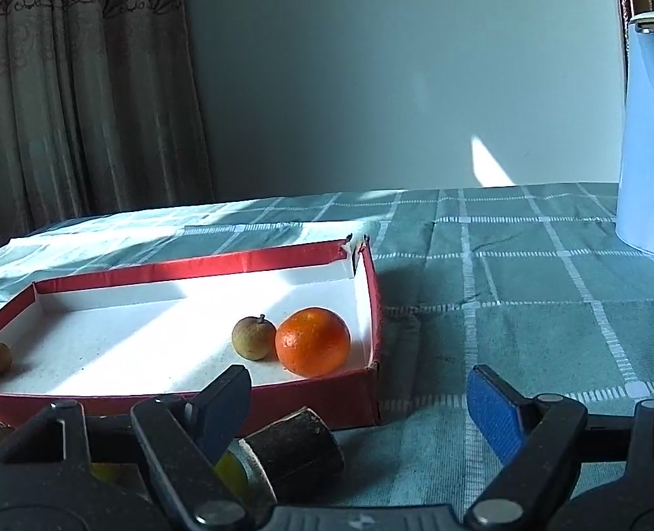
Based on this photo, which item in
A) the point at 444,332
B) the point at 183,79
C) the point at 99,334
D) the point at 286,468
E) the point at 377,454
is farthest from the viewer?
the point at 183,79

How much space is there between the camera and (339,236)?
20.38 inches

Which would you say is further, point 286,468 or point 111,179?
point 111,179

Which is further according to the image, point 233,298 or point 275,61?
point 275,61

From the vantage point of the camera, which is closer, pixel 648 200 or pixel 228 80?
pixel 648 200

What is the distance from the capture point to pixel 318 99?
1.244 metres

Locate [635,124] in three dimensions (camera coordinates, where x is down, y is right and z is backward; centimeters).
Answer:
(-13.7, 29.4, -37.0)

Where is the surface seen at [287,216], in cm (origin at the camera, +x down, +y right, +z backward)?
(-6.5, -5.3, -62.9)

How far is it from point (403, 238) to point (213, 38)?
1.169m

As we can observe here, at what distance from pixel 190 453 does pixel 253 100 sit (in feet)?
4.548

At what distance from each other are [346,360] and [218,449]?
185mm

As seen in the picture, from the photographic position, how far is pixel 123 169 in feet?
3.901

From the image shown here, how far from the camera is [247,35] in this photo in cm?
127.5

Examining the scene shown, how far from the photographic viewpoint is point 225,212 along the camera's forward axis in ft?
2.305

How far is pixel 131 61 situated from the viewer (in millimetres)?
1224

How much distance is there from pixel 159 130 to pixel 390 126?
27.13 inches

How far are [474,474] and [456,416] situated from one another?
0.042m

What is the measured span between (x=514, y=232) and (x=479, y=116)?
68.7cm

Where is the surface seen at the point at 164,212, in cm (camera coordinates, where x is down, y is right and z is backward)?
(-9.0, -27.8, -77.2)

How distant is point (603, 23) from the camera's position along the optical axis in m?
0.801

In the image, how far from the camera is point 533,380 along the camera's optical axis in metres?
0.241

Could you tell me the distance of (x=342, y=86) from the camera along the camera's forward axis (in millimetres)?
1196

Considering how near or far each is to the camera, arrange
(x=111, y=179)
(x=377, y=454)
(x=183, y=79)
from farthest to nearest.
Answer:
(x=183, y=79) → (x=111, y=179) → (x=377, y=454)
